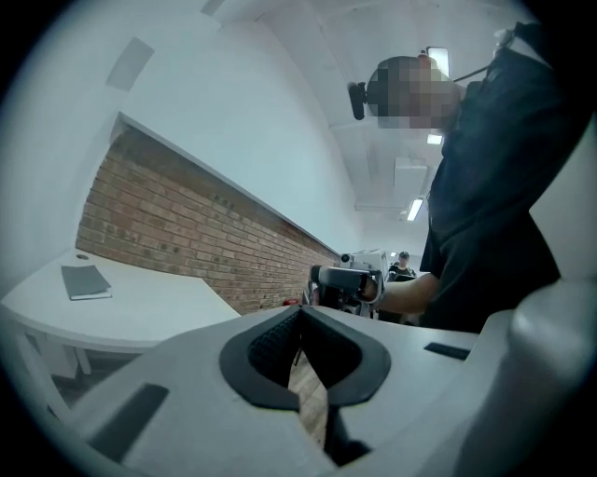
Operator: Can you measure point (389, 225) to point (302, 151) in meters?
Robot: 3.95
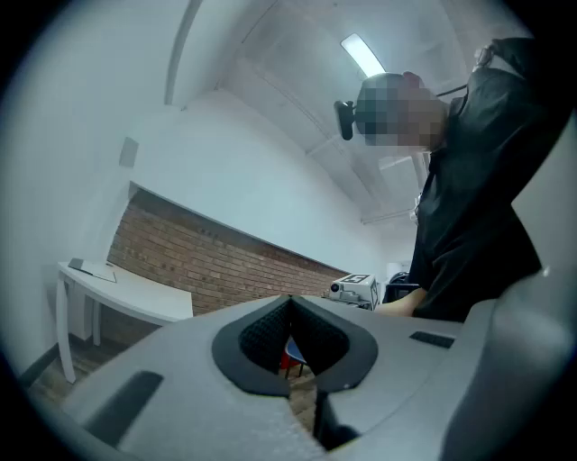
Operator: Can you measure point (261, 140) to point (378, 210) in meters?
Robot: 2.98
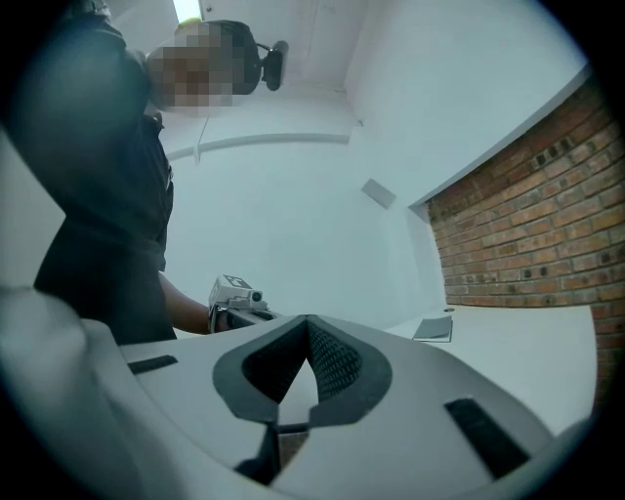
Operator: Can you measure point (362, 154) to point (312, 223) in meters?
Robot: 0.72
